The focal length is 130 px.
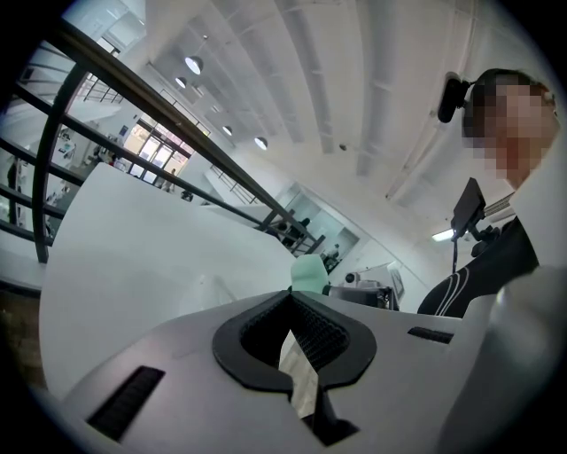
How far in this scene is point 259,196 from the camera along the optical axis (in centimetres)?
96.9

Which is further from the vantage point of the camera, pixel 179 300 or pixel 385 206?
pixel 385 206

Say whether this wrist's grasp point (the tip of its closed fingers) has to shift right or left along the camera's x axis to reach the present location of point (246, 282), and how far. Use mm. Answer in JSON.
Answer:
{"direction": "left", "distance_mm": 132}

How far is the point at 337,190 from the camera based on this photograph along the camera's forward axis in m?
4.380

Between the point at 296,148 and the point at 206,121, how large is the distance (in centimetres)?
477.7

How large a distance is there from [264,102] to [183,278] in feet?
19.206

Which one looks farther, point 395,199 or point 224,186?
point 224,186

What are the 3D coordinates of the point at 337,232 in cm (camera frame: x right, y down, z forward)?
(222.3, 33.5, 577.2)

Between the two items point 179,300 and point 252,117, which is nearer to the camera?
point 179,300

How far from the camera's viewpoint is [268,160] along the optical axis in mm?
5651

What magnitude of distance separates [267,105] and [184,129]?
536.1 cm

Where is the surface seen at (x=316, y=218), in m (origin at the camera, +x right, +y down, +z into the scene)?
(1.374, -0.315, 6.169)

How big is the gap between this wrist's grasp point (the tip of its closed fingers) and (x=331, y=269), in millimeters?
6192

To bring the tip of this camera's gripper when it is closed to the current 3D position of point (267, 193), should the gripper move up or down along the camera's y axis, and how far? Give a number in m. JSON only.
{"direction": "up", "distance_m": 0.299}

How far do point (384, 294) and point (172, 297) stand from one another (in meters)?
0.348

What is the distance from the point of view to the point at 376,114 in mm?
1987

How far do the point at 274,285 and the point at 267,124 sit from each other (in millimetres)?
6561

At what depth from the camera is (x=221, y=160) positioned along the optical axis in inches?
22.80

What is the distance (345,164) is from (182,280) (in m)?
5.348

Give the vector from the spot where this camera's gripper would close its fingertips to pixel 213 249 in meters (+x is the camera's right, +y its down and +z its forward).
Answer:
(-0.239, 0.022, 0.271)

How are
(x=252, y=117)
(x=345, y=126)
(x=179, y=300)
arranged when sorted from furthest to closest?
(x=252, y=117), (x=345, y=126), (x=179, y=300)

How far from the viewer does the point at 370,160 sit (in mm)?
3304

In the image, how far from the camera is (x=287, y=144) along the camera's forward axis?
215.53 inches

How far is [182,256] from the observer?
25.8cm

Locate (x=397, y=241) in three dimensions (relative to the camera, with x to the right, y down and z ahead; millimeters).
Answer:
(3282, 490, 3326)

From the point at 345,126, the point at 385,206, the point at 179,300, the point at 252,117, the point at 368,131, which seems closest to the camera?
the point at 179,300

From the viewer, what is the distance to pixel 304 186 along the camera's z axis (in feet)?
16.182
